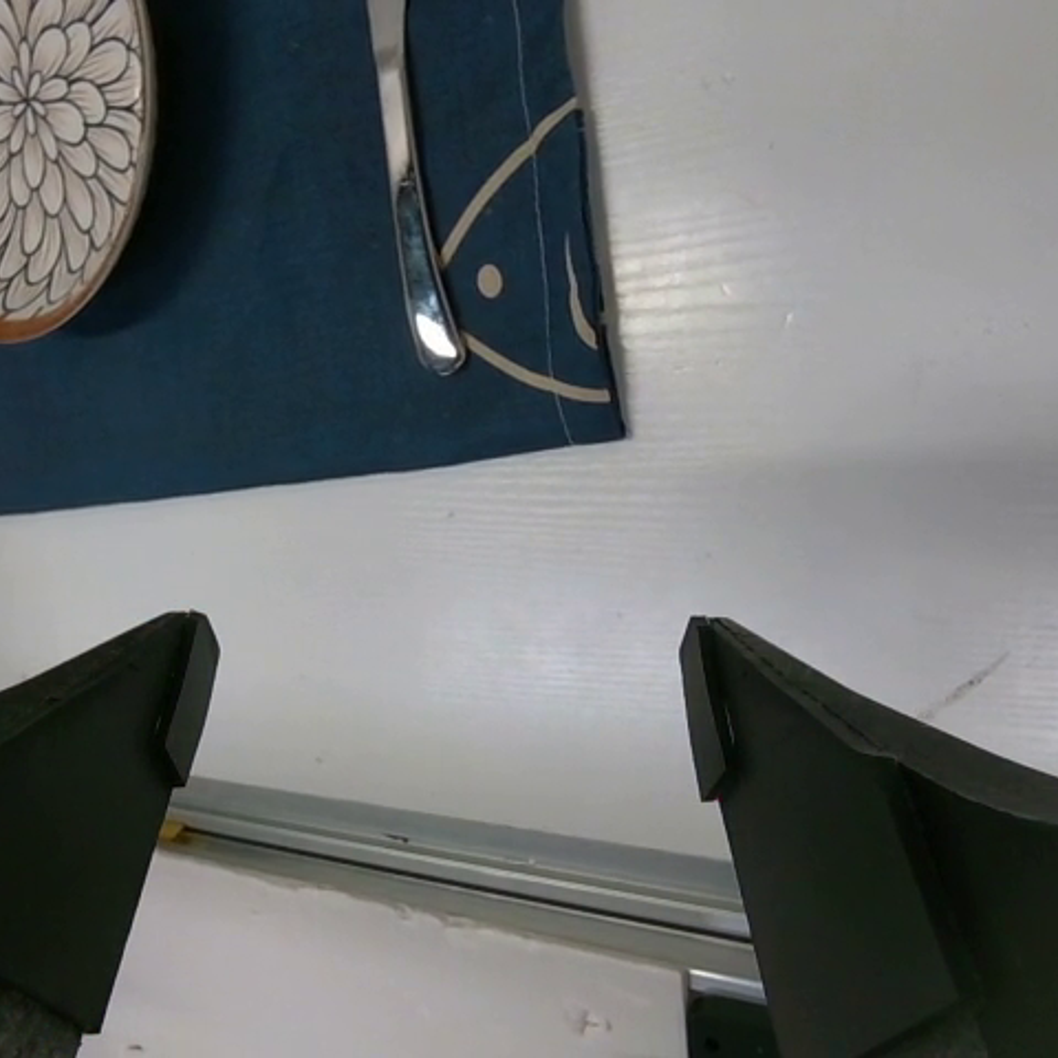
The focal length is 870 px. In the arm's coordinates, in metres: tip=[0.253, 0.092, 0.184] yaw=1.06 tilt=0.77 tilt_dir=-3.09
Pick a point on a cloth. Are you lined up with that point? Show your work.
Cloth: at (241, 358)
Going straight down, the gripper lands at: (691, 473)
Error right in the picture ≈ -0.190 m
Error up in the picture ≈ 0.034 m
Picture right, in the arm's axes = (cos(yaw), sin(yaw)) = (cos(1.06), sin(1.06)) = (0.489, 0.872)
Picture up, in the arm's axes = (-sin(yaw), cos(yaw)) = (-0.872, 0.489)
Move = error right × picture right + error up × picture up = -0.190 × (0.489, 0.872) + 0.034 × (-0.872, 0.489) = (-0.123, -0.149) m
Goal = tip + move = (0.253, 0.092) + (-0.123, -0.149) = (0.130, -0.057) m
Length of the move = √((-0.123)² + (-0.149)²) = 0.193 m
Lined up (within 0.02 m)? 0.193 ≥ 0.02, so no
